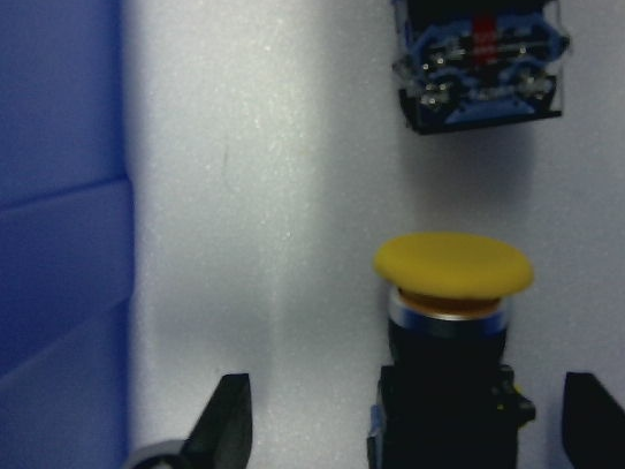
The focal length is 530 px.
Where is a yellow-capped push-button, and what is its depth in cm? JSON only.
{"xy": [451, 266], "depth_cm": 13.0}
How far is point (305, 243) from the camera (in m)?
0.150
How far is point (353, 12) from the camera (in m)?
0.141
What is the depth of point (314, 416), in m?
0.157
